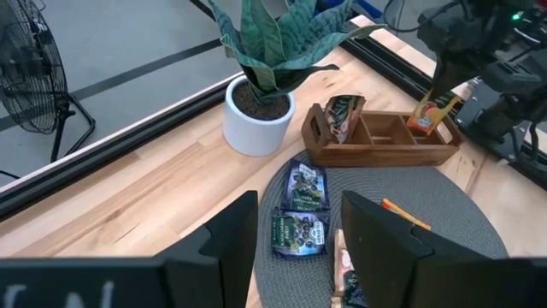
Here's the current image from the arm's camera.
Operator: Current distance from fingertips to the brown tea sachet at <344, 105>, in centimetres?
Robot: about 31.7 cm
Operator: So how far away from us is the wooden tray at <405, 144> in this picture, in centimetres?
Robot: about 45.0 cm
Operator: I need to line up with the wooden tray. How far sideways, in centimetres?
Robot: right 20.0 cm
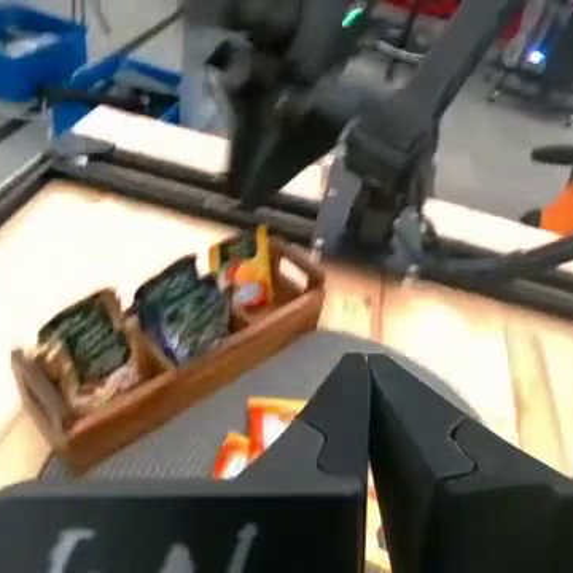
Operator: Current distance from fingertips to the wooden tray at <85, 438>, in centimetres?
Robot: about 28.8 cm
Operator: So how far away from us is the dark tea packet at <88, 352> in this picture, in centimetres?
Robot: about 34.0 cm
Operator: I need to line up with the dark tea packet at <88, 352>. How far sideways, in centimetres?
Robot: left 16.5 cm
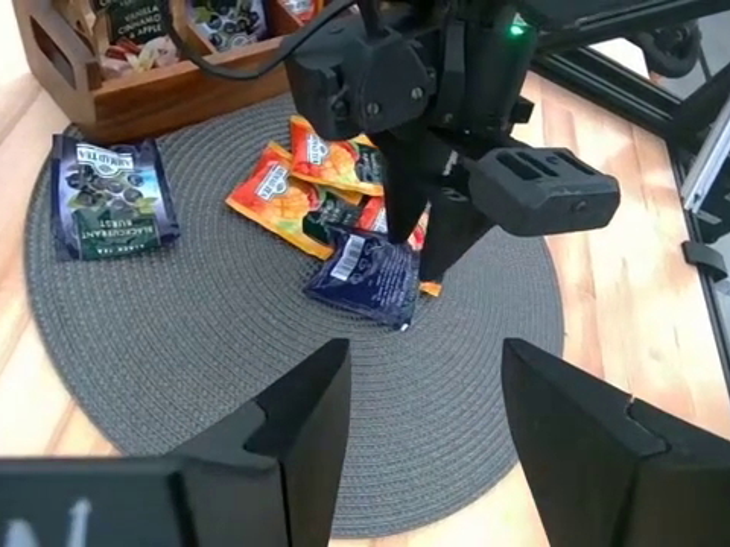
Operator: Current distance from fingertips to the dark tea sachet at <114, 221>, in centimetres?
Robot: about 24.1 cm
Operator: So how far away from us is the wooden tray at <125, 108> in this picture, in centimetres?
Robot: about 28.0 cm
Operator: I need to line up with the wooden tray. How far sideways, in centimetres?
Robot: left 15.9 cm
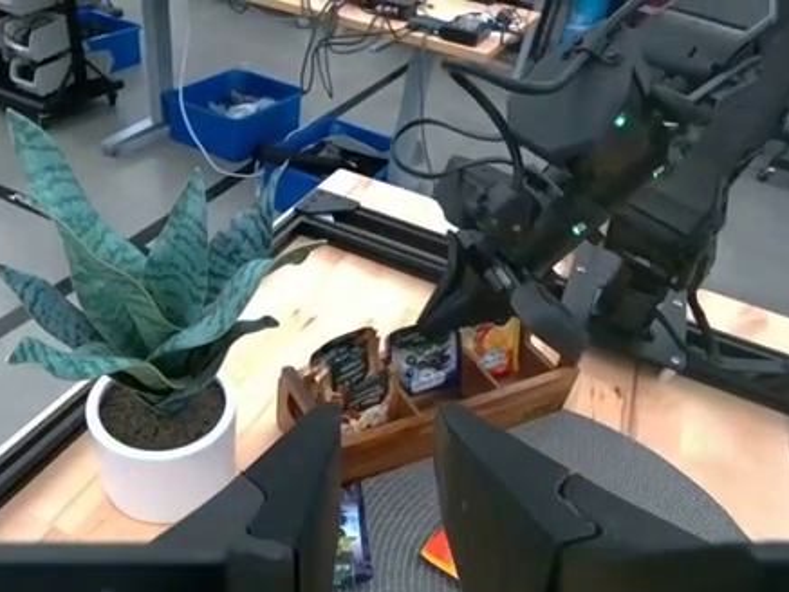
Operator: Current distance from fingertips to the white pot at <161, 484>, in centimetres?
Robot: about 29.4 cm
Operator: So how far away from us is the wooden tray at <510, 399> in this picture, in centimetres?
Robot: about 46.5 cm
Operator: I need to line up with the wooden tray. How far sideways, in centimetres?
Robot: right 12.6 cm
